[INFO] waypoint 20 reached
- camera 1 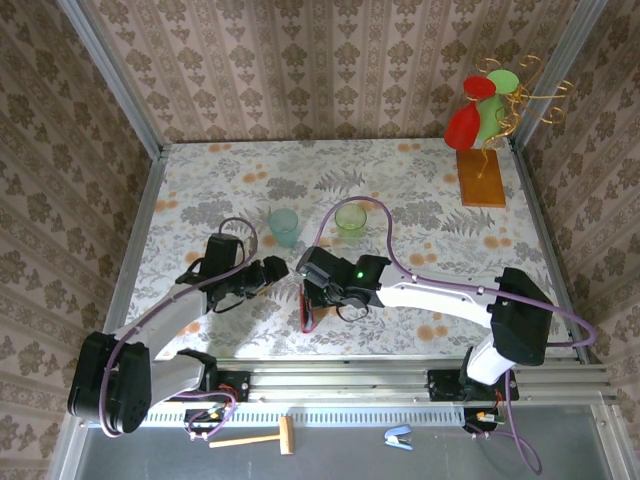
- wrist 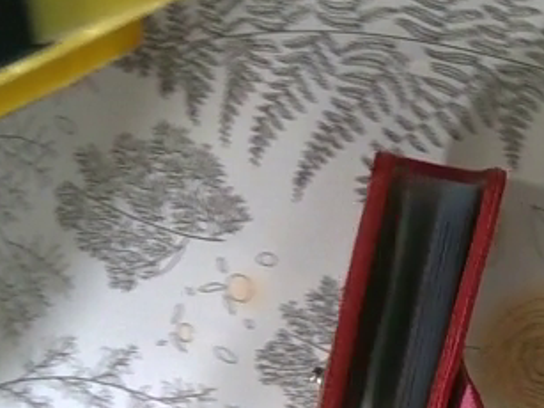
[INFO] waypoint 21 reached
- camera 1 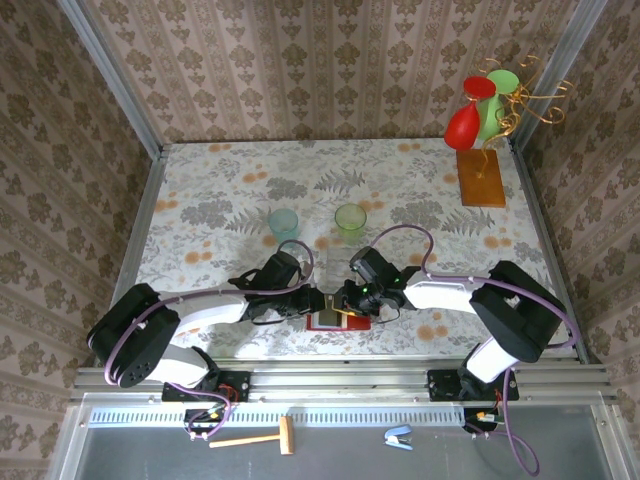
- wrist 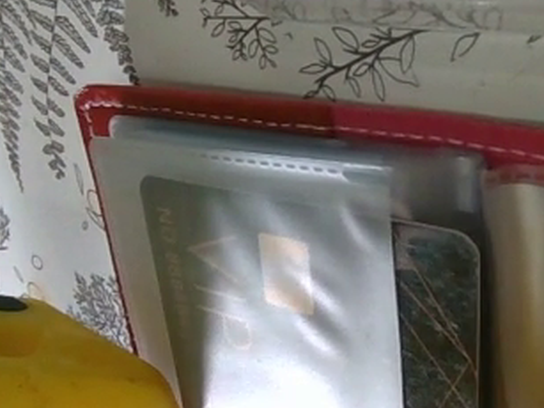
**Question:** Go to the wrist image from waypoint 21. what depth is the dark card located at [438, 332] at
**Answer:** 85 millimetres

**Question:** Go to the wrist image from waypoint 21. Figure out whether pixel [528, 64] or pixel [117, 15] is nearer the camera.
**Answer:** pixel [528, 64]

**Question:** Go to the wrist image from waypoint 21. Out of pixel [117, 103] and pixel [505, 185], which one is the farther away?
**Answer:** pixel [117, 103]

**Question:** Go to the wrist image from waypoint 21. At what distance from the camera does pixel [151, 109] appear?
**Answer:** 124 millimetres

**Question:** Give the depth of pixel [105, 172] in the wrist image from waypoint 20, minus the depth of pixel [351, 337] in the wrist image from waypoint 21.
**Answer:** 155 millimetres

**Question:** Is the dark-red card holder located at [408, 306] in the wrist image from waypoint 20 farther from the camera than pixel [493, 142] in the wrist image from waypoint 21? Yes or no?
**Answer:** yes

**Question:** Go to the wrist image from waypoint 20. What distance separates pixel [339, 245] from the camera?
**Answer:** 210 millimetres

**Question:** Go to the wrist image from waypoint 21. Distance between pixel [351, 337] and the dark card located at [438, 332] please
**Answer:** 15 millimetres

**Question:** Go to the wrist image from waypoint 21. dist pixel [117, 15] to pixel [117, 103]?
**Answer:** 16 millimetres

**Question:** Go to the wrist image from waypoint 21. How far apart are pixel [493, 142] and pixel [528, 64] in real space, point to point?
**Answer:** 10 millimetres

